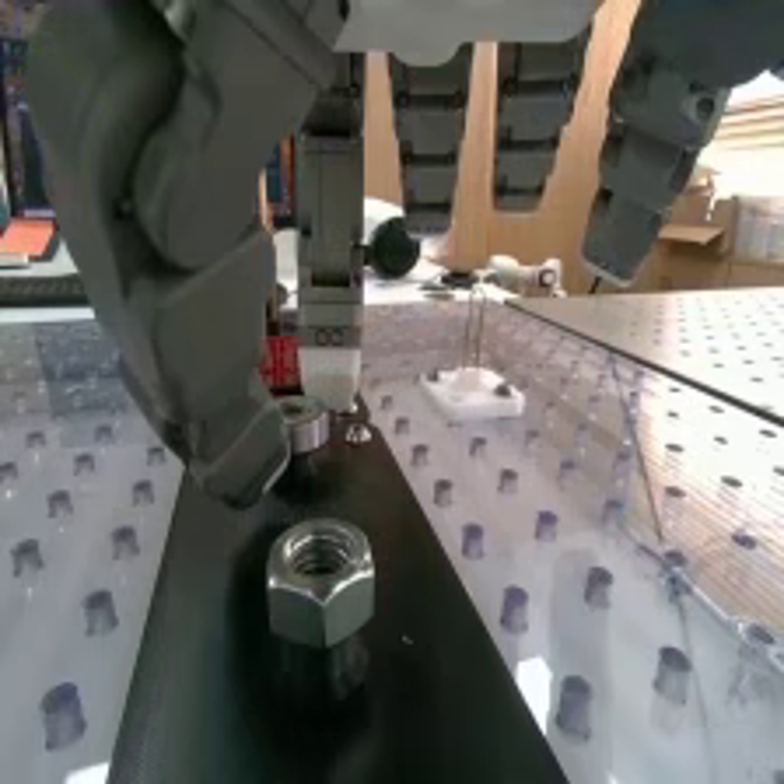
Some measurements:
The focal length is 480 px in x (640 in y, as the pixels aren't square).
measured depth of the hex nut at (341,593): 7.9 cm
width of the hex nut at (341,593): 1.8 cm
